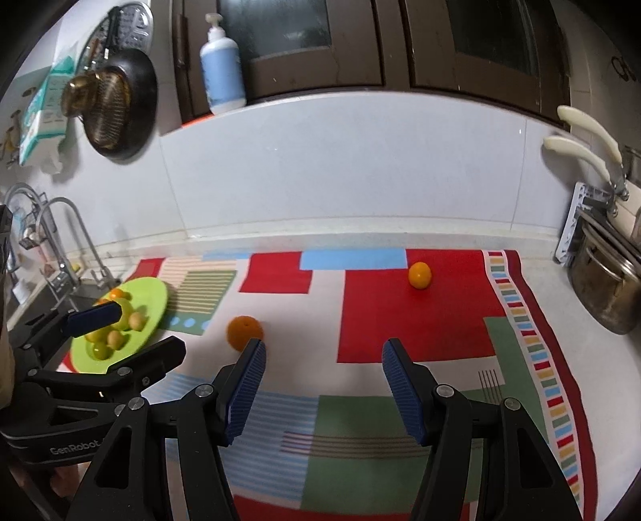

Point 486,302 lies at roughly 0.271 meters from the camera.
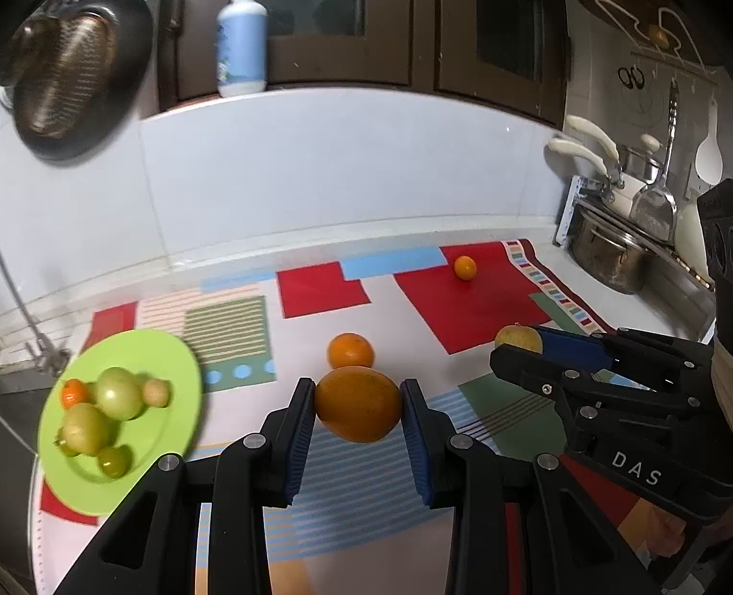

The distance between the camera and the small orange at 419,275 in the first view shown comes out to 0.296 meters.
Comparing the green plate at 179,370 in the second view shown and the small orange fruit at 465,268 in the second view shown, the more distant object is the small orange fruit.
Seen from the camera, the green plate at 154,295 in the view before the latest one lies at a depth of 0.332 meters.
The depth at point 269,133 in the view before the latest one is 0.298 meters.
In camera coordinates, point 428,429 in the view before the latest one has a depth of 0.062 meters.
